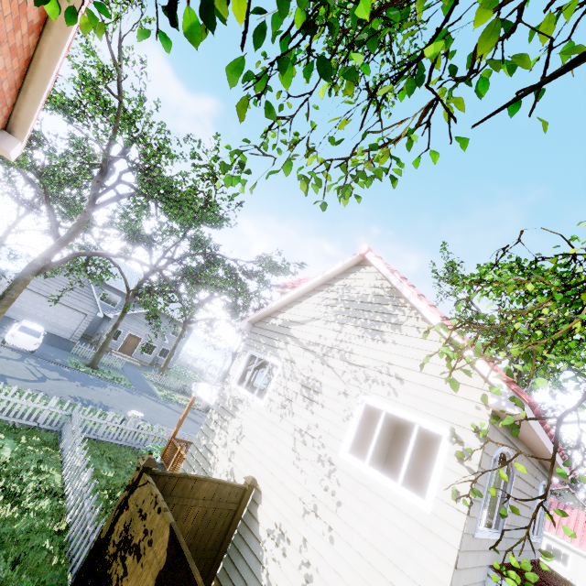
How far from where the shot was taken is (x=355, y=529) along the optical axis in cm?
552

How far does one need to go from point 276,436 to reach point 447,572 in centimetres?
443

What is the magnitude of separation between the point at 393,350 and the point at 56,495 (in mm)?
9191

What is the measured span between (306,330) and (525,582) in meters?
6.53

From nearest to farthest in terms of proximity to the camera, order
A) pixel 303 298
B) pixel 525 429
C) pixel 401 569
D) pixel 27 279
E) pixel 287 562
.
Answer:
pixel 401 569, pixel 525 429, pixel 287 562, pixel 303 298, pixel 27 279

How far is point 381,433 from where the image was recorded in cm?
841

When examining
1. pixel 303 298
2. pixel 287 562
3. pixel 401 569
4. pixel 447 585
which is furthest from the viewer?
pixel 303 298

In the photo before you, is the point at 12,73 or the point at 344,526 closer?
the point at 12,73

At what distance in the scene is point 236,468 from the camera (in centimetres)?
820

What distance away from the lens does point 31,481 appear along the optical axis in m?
7.57

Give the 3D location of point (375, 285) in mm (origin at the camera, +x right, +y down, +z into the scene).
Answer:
(2344, -220, 8289)

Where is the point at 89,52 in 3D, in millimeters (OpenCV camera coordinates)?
(-6540, -7716, 9406)

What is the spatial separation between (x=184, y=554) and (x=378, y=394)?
4472 mm

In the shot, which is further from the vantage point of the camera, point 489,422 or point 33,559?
point 33,559

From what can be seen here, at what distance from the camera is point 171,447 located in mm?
11102

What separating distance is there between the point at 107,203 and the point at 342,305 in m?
12.1

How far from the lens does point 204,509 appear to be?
655 centimetres

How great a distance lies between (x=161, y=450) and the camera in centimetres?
1178

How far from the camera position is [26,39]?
419 centimetres

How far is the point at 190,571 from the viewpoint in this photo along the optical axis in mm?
3754

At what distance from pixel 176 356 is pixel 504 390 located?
3876 cm

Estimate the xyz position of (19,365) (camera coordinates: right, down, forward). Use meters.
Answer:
(-14.66, 3.90, 15.71)

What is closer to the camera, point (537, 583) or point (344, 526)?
point (344, 526)
